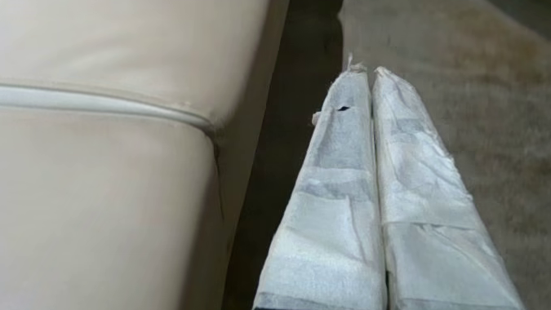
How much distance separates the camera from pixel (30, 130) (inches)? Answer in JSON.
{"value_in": 17.1}
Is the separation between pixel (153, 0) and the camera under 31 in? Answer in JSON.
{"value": true}
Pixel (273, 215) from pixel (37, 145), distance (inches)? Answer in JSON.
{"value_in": 19.5}
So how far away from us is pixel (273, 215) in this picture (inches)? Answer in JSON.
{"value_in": 34.3}
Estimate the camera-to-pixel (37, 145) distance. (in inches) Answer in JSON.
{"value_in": 16.6}
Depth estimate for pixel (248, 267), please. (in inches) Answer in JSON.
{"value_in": 32.4}
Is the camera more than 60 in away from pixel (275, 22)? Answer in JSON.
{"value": false}
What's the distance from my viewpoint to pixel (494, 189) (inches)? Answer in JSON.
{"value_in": 36.6}
